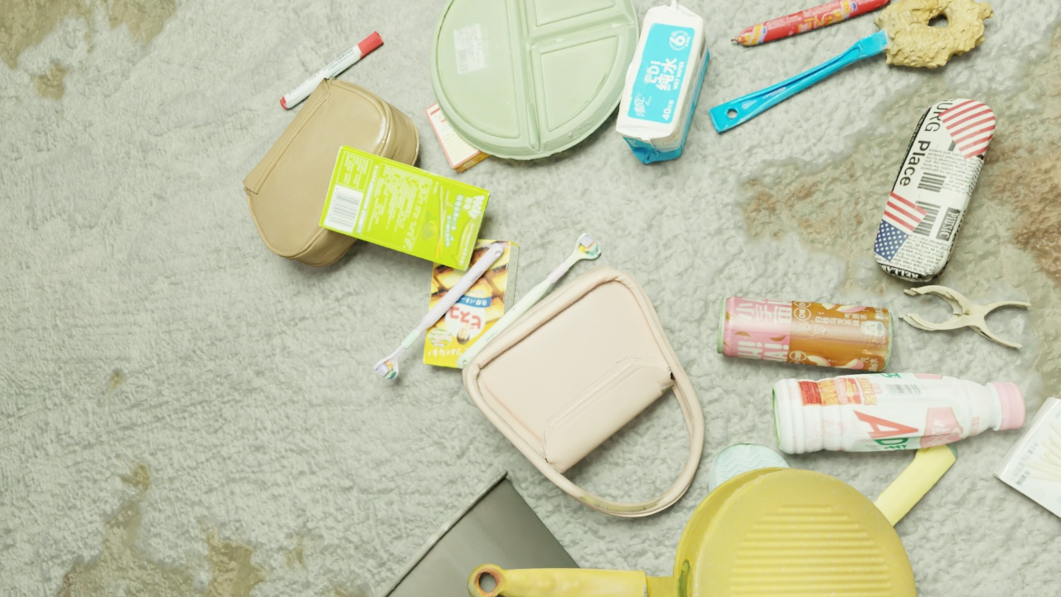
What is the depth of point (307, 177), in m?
0.79
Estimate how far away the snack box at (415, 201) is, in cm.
77.3
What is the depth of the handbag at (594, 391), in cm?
73.4
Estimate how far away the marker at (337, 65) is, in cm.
89.3
